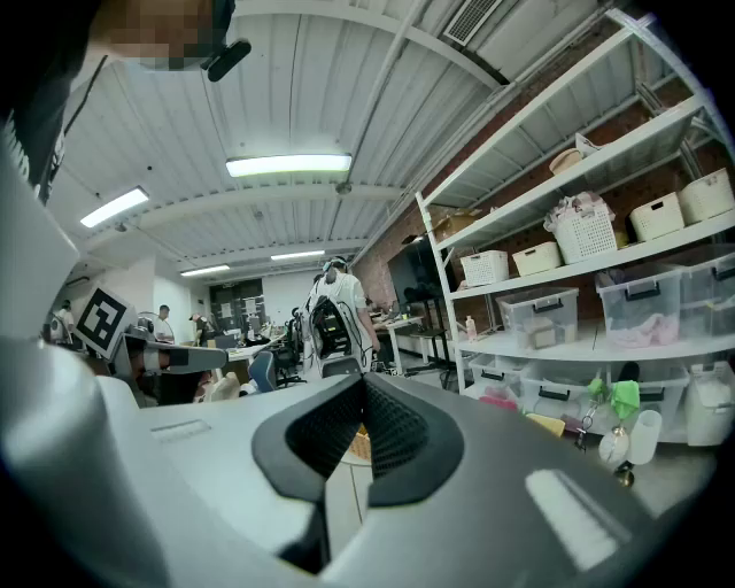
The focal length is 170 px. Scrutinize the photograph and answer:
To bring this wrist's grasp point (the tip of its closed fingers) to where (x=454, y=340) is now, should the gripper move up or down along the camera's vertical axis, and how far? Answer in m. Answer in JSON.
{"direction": "down", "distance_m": 0.352}

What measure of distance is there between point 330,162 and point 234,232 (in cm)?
256.3

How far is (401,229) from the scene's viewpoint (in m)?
2.839

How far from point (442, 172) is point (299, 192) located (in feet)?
6.059

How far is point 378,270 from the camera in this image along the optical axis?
3916 millimetres

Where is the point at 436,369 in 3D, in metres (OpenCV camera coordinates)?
(0.962, 1.035, 2.102)

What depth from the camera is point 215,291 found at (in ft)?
13.500

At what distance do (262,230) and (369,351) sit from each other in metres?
3.141

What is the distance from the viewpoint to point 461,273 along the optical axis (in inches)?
73.90

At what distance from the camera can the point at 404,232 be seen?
277.6cm

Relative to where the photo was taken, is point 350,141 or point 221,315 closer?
point 350,141

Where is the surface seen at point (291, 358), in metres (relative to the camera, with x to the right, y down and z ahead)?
(-1.090, 1.011, 2.397)

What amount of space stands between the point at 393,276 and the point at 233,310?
440.5cm

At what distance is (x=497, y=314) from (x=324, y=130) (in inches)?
99.43

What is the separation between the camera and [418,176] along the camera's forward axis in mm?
1998

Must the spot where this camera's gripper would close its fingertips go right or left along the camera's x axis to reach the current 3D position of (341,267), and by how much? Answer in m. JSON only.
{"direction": "left", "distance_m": 0.182}

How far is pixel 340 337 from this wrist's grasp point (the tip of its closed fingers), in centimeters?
111.9

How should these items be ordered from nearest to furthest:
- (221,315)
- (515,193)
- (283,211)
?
(515,193) < (283,211) < (221,315)

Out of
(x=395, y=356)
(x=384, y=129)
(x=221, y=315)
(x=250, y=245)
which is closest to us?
(x=384, y=129)

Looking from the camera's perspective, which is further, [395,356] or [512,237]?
[395,356]

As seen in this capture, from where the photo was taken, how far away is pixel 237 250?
3537 millimetres

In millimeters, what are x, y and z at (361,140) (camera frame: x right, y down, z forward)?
(-35, -1706, 1617)

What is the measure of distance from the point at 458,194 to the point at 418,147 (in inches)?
43.19

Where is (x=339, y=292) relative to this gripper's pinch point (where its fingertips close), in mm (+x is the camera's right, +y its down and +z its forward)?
(-171, -45, 1126)

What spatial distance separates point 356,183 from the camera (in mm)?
2362

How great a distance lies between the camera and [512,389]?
0.885 metres

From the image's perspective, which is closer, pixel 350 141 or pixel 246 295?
pixel 350 141
